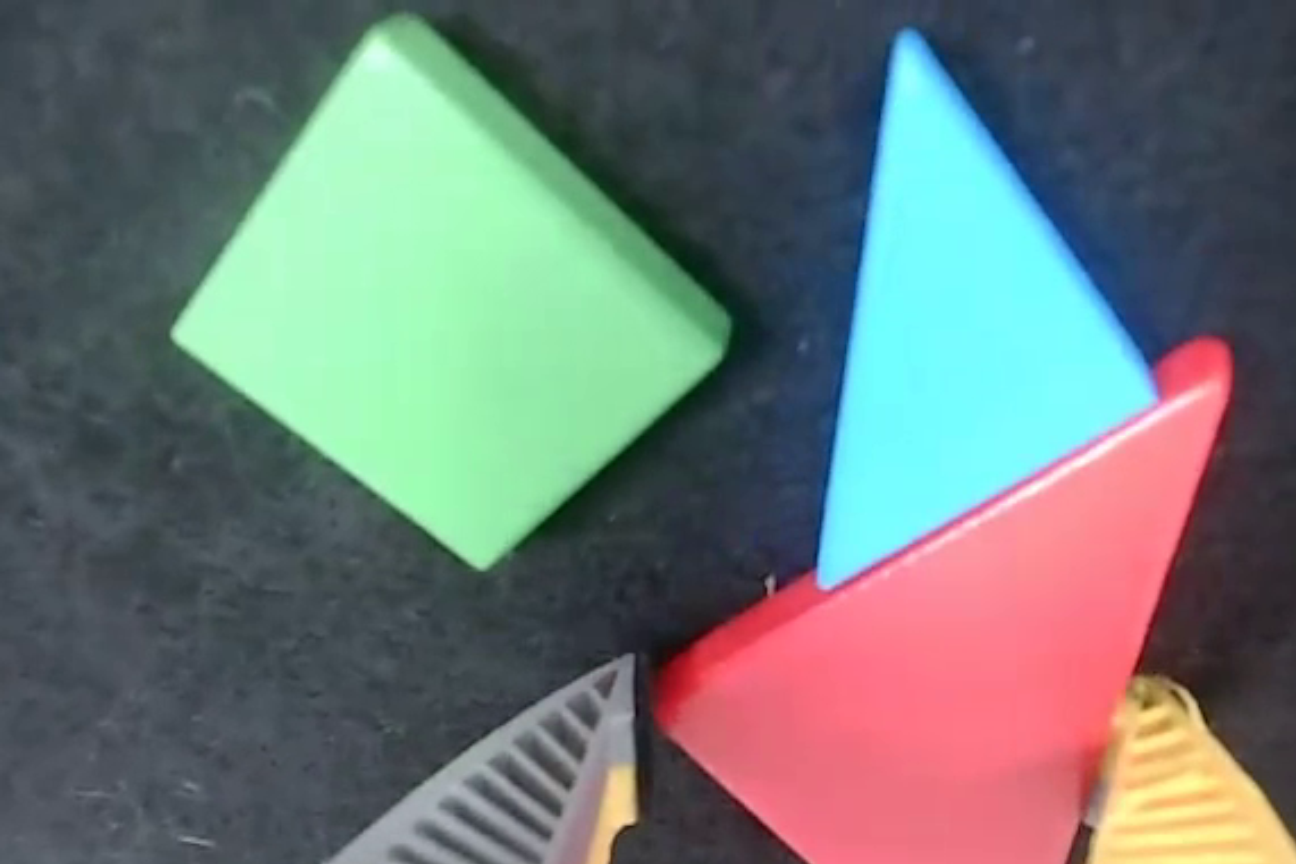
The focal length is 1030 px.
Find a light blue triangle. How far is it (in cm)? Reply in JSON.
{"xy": [963, 318], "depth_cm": 8.0}
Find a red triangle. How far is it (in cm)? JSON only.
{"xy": [931, 656], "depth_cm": 10.0}
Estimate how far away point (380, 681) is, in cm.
12.3
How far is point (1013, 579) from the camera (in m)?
0.09
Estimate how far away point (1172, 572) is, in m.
0.10
